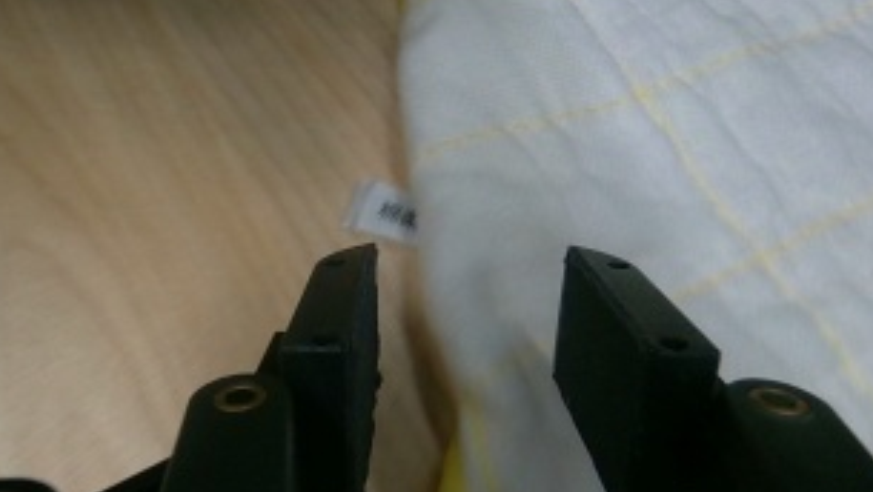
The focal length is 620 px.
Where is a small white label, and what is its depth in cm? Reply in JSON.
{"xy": [382, 215], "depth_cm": 13.3}
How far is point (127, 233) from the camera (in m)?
0.125
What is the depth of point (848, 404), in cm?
12.7
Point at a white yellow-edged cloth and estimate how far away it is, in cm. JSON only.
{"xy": [711, 104], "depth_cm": 15.4}
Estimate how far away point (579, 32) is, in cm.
15.9
